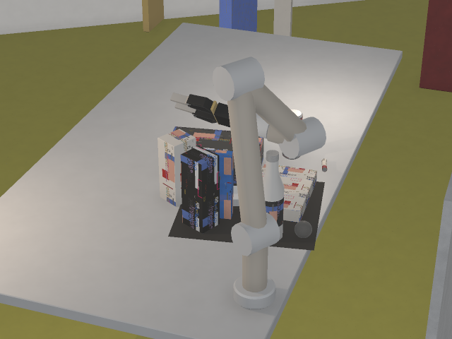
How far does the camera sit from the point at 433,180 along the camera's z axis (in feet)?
13.508

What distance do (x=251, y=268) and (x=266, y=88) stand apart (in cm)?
39.7

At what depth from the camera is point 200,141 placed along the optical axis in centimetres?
260.3

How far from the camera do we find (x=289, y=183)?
2.505 metres

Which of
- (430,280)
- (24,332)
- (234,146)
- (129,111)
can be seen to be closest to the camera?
(234,146)

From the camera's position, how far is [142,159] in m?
2.683

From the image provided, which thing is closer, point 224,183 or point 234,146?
point 234,146

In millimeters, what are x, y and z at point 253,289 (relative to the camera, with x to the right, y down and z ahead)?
(60, 264, 2100)

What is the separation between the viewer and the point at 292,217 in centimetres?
240.6

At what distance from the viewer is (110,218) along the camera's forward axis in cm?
242.3

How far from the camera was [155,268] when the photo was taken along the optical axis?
224.0cm

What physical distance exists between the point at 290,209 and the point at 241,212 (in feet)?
1.276

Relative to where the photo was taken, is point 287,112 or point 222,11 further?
point 222,11

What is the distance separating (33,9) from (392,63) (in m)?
2.873

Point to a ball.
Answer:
[303,229]

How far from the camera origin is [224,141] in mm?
2603

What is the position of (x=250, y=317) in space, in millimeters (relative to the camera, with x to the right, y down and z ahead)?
(53, 321, 2083)

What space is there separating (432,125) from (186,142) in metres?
2.416
